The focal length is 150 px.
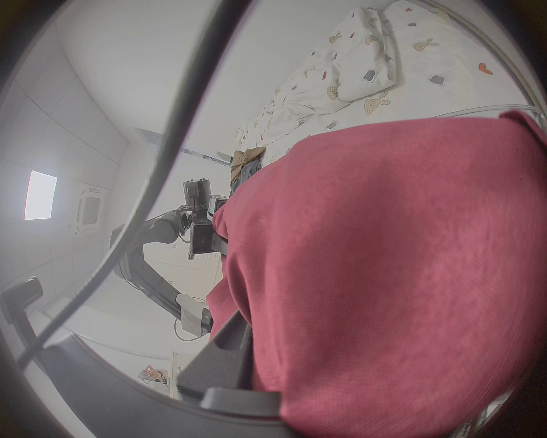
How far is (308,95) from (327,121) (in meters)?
0.165

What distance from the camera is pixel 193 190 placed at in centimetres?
27.2

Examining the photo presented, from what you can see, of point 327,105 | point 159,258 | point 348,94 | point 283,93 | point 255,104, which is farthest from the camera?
point 159,258

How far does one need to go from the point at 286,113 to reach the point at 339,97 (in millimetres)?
344

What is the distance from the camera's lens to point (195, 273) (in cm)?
284.4

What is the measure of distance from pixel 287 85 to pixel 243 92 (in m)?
0.500

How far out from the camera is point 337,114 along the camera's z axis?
0.409 m

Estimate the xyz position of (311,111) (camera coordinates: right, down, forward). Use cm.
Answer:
(15.3, -43.2, 49.8)

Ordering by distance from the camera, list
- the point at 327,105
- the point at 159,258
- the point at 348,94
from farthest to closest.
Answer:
the point at 159,258 > the point at 327,105 > the point at 348,94

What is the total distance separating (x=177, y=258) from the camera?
8.979 ft

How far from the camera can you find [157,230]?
275mm

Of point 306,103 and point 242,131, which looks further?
point 242,131

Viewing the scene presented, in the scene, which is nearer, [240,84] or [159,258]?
[240,84]

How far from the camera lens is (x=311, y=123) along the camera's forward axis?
1.782 ft

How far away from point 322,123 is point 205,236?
0.545 meters

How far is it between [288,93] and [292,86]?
0.184 feet

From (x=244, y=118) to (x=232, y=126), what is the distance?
26.2 cm

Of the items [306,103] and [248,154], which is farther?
[248,154]

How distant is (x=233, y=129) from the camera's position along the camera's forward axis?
167.3 cm

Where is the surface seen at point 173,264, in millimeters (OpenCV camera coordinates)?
(-2081, 938, 2656)

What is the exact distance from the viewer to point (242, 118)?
142.8 centimetres

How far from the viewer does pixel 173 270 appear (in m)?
2.584

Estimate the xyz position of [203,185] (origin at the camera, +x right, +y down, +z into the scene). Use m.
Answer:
(-0.140, -0.069, 0.278)
